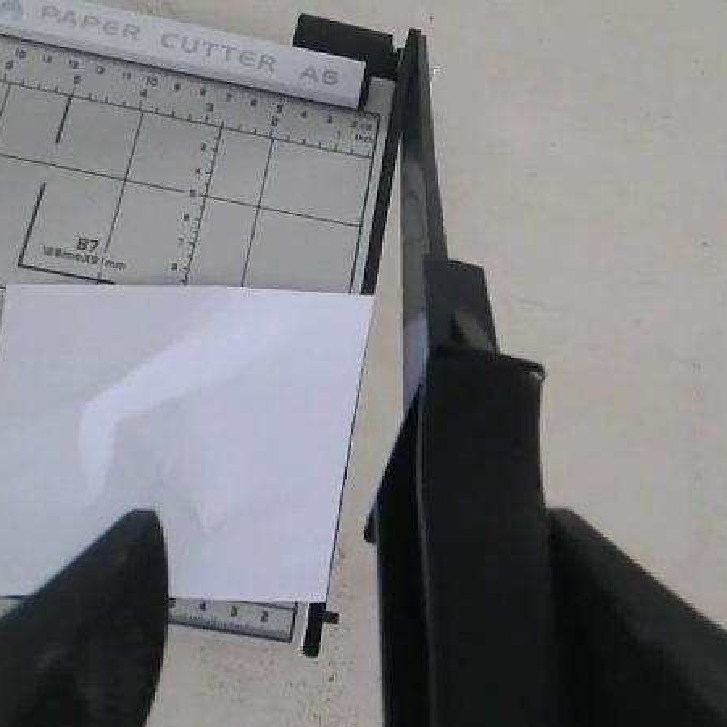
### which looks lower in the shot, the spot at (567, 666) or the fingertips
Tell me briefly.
In the shot, the spot at (567, 666) appears lower than the fingertips.

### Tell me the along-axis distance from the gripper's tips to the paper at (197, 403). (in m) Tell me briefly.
0.147 meters or so.

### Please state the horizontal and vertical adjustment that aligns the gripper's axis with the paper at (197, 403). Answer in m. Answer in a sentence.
It's 0.051 meters left and 0.039 meters down in the gripper's frame.

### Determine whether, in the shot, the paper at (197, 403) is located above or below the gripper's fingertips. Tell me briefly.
In the shot, the paper at (197, 403) is above the gripper's fingertips.

